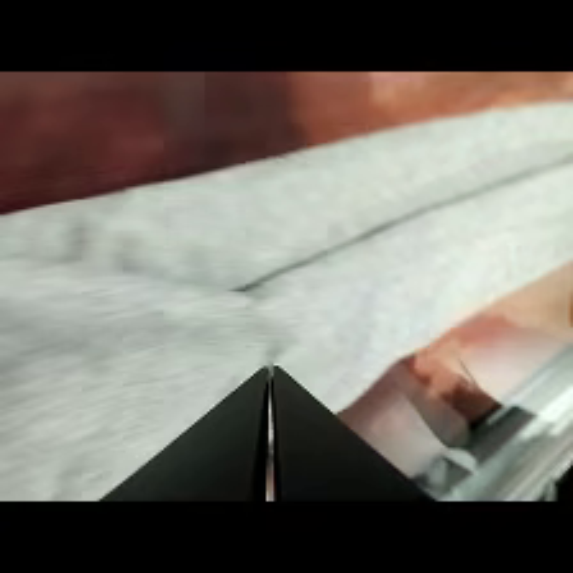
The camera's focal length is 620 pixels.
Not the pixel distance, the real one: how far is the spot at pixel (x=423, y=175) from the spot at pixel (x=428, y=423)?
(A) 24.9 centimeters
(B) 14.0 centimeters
(A) 24.9 centimeters

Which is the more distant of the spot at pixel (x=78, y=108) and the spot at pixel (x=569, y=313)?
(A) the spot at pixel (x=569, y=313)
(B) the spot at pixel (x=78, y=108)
(A) the spot at pixel (x=569, y=313)

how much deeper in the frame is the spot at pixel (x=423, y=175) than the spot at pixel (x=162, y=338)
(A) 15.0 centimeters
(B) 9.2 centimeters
(B) 9.2 centimeters

